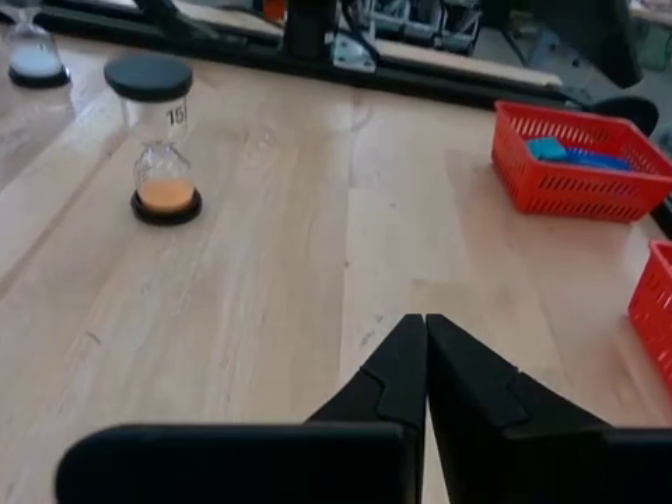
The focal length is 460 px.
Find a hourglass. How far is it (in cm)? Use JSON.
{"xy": [147, 77], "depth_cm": 25.5}
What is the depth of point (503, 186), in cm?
42.8
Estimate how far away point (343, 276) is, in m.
0.306
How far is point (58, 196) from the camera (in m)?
0.311
